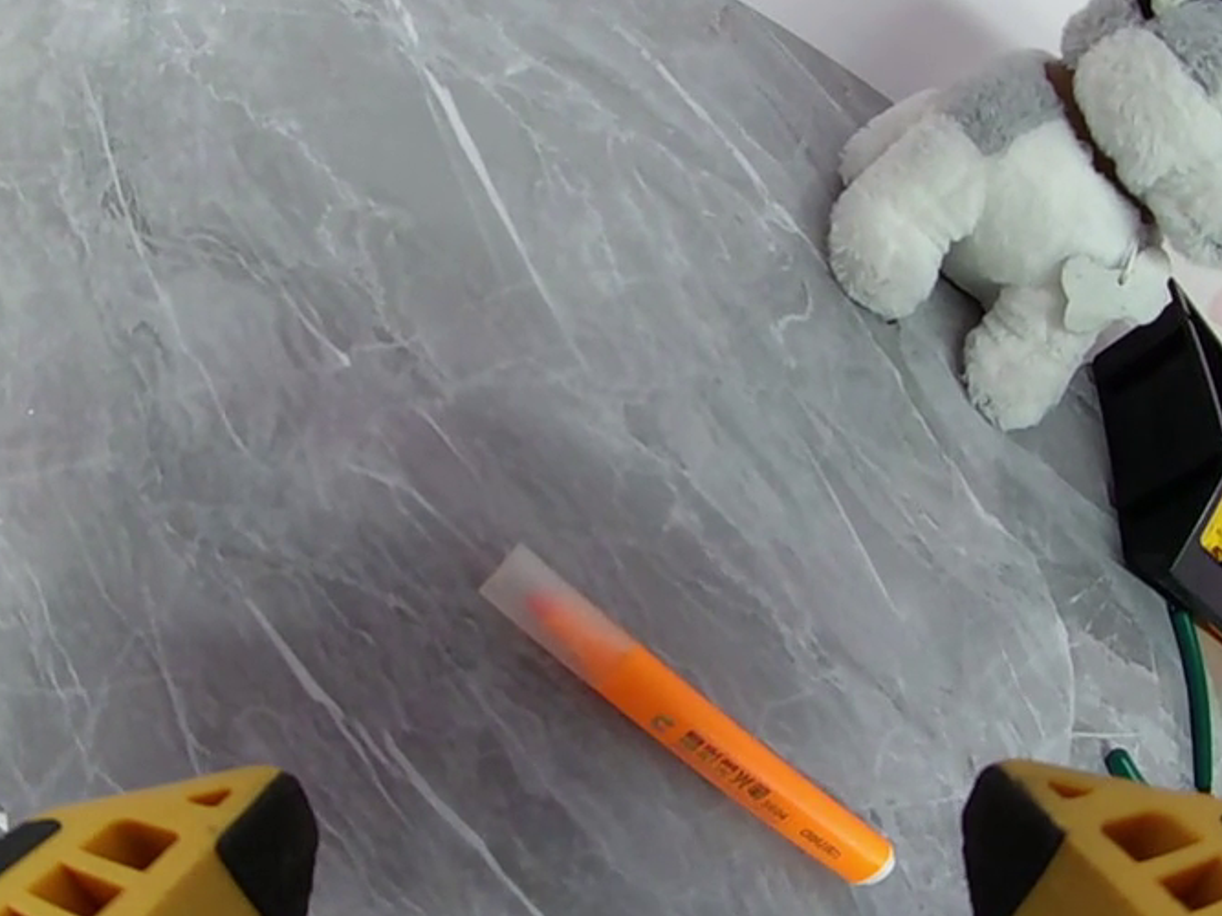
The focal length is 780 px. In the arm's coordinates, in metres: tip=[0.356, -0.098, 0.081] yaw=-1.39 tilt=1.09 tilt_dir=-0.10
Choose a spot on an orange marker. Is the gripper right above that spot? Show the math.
Orange marker: at (530, 592)
Spot straight below the gripper: (482, 824)
Gap right in the picture ≈ 0.004 m
Gap up in the picture ≈ 0.052 m
Picture right, in the arm's axes = (cos(yaw), sin(yaw)) = (cos(-1.39), sin(-1.39)) = (0.180, -0.984)
Picture up, in the arm's axes = (-sin(yaw), cos(yaw)) = (0.984, 0.180)
Move = gap right · picture right + gap up · picture up = 0.004 · (0.180, -0.984) + 0.052 · (0.984, 0.180) = (0.052, 0.005) m
New position = tip + move = (0.356, -0.098) + (0.052, 0.005) = (0.408, -0.093) m
Length of the move = √(0.052² + 0.005²) = 0.052 m
Lined up (within 0.02 m)? 0.052 ≥ 0.02, so no
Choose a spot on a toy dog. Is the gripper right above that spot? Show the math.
Toy dog: at (1039, 180)
Spot straight below the gripper: (482, 824)
Gap right in the picture ≈ 0.159 m
Gap up in the picture ≈ 0.208 m
Picture right, in the arm's axes = (cos(yaw), sin(yaw)) = (cos(-1.39), sin(-1.39)) = (0.180, -0.984)
Picture up, in the arm's axes = (-sin(yaw), cos(yaw)) = (0.984, 0.180)
Move = gap right · picture right + gap up · picture up = 0.159 · (0.180, -0.984) + 0.208 · (0.984, 0.180) = (0.233, -0.119) m
New position = tip + move = (0.356, -0.098) + (0.233, -0.119) = (0.589, -0.217) m
Length of the move = √(0.233² + (-0.119)²) = 0.262 m
Lined up (within 0.02 m)? 0.262 ≥ 0.02, so no
